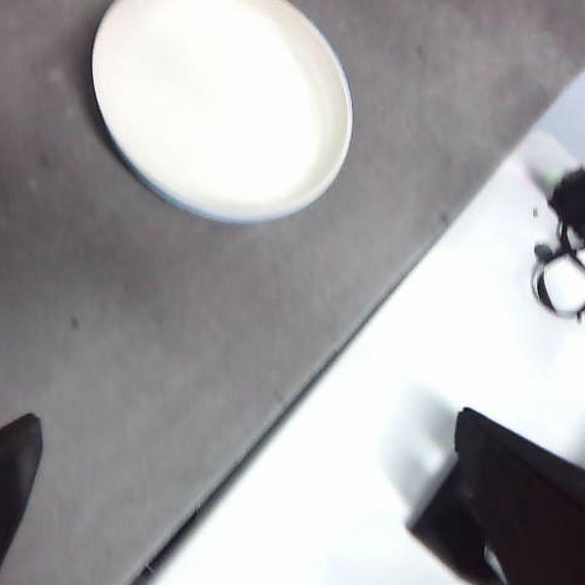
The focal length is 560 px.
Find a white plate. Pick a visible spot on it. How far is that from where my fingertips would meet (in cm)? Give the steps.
Where the fingertips would meet: pixel (255, 426), depth ≈ 12.3 cm
White plate: pixel (222, 103), depth ≈ 44.5 cm
Ahead = object depth − fingertip depth = 44.5 − 12.3 = 32.2 cm
Right of the fingertips ≈ -2.3 cm
Down from the fingertips ≈ -17.9 cm
Total distance = √(ahead² + right² + down²) = √(32.2² + (-2.3)² + (-17.9)²) = 36.9 cm
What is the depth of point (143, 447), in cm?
38.9
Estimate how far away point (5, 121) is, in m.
0.405
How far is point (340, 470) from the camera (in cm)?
42.2
